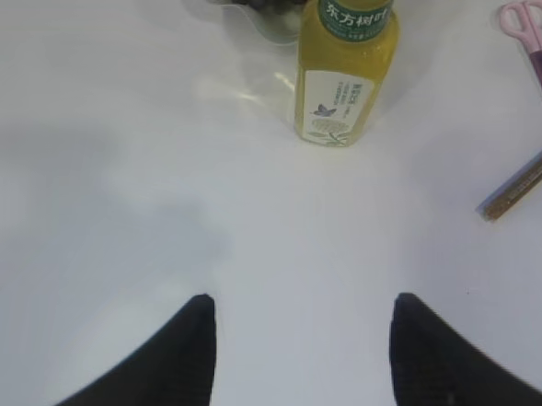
Prompt: If the camera may only move in a straight line, which of the pink scissors or the bottle at 348,39 is the shorter trip to bump?
Response: The bottle

Prompt: If this photo were converted to a disparity image with closer points shown lighter, which would be lighter, the pink scissors or the bottle at 348,39?
Response: The bottle

Prompt: When swapping the pink scissors and the bottle at 348,39, which object travels toward the left of the frame: the pink scissors or the bottle at 348,39?
Response: The pink scissors

Prompt: In normalised coordinates running from -1 at the left edge to +1 at the right edge, is the pink scissors's horizontal coordinate positive or negative?
Response: Positive

